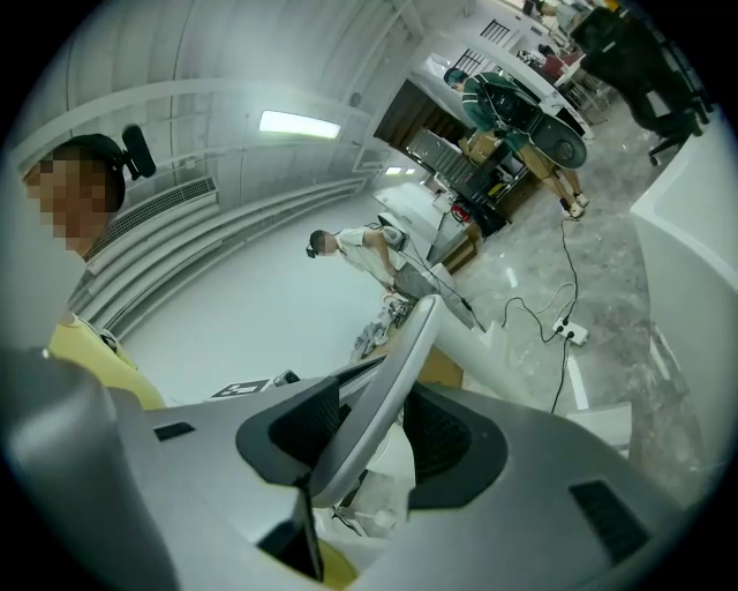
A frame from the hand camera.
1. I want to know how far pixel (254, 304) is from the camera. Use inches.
The camera is 63.5 inches from pixel (254, 304).
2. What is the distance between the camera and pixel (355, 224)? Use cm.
Close to 301.9 centimeters.
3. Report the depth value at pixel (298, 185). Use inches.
Its depth is about 92.6 inches.
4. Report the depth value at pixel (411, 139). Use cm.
Its depth is about 281.6 centimeters.
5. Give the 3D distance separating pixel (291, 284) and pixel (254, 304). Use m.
Close to 0.466 meters.
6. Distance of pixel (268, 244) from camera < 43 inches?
no
